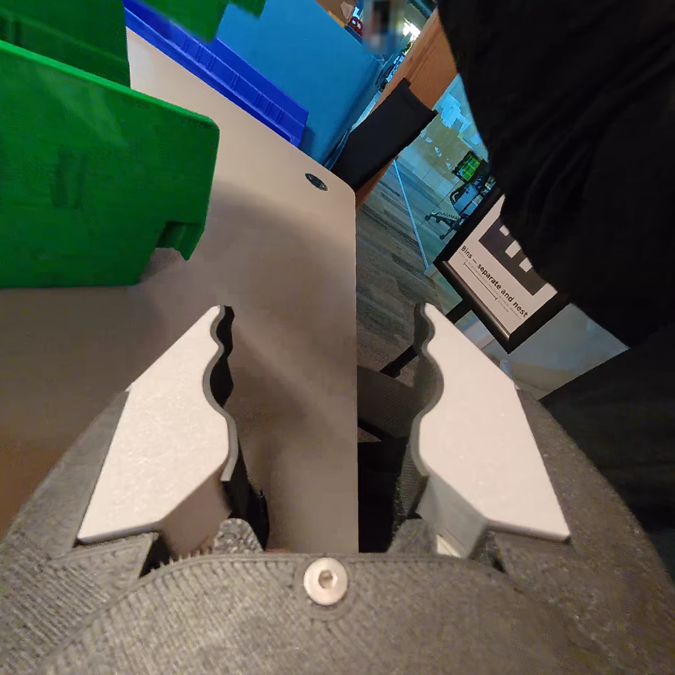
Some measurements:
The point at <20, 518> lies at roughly 60 millimeters from the camera.
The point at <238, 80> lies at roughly 640 millimeters from the camera.
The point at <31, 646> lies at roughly 46 millimeters from the camera.
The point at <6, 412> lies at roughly 125 millimeters from the camera.
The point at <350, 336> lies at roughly 290 millimeters from the camera.
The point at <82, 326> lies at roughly 162 millimeters from the camera.
